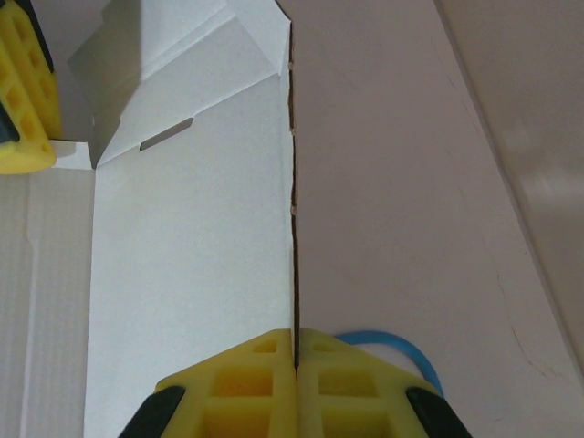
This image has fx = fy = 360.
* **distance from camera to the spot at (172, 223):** 16.1 centimetres.
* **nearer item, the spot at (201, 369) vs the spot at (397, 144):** The spot at (201, 369).
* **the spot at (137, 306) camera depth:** 16.4 centimetres.
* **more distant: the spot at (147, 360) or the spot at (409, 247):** The spot at (409, 247).
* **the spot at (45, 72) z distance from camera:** 15.9 centimetres.
